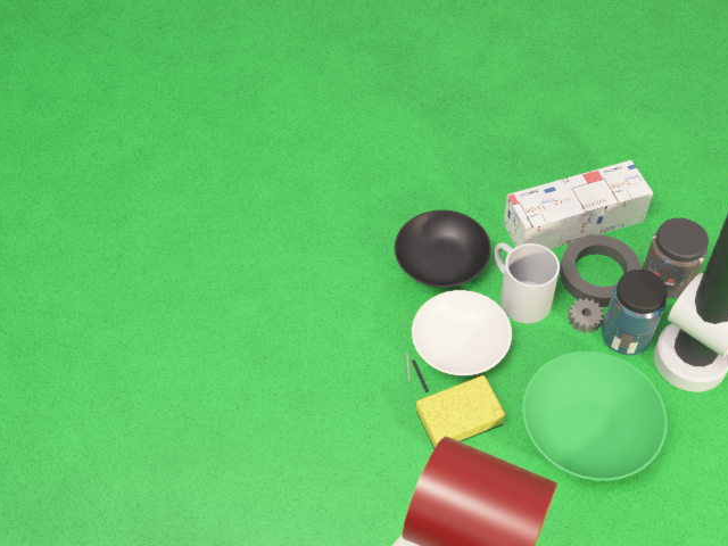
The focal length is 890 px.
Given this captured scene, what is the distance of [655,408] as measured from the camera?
1.152 metres

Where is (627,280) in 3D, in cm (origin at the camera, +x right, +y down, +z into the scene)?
(35.0, 1.0, 117.2)

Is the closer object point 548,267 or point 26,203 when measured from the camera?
point 548,267

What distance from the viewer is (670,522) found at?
1.104 m

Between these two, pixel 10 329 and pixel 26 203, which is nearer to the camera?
pixel 10 329

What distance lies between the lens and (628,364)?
118.0 cm

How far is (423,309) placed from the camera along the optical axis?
1.271 meters

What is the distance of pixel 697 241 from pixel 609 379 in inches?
9.07

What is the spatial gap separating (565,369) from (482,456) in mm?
630

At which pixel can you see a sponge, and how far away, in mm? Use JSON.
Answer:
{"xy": [461, 412], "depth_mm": 1173}

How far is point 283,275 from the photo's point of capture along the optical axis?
4.446 feet

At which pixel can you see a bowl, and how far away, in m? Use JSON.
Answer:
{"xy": [461, 332], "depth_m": 1.276}

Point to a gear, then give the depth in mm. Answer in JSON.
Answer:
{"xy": [589, 319], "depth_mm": 1261}

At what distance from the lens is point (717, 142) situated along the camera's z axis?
146.9 cm

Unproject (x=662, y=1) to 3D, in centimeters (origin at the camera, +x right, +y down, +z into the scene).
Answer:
(57.0, -51.8, 168.4)

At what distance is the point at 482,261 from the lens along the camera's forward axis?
4.346 ft

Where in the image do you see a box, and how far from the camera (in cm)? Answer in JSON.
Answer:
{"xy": [578, 206], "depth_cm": 131.4}

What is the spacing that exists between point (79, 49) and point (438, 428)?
3.366ft

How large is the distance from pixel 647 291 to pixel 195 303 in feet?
2.128

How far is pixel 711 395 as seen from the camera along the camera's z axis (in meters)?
1.203
